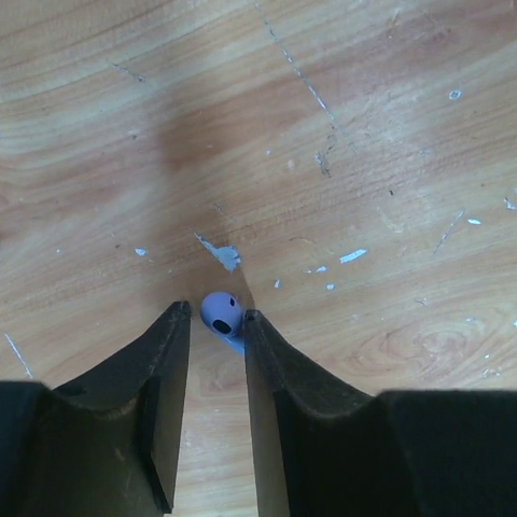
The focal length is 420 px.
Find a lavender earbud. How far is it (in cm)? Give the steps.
Position in the image: (221, 309)
Edges: (215, 334), (241, 308)
Size in pixels = √((241 - 215)² + (334 - 308)²) = 37 px
Real size ≈ 1.3 cm
Distance = focal length · real size / size in pixels = 420 · 1.3 / 37 = 14.8 cm
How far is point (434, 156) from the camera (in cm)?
12.1
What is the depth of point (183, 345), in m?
0.128
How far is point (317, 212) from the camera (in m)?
0.131
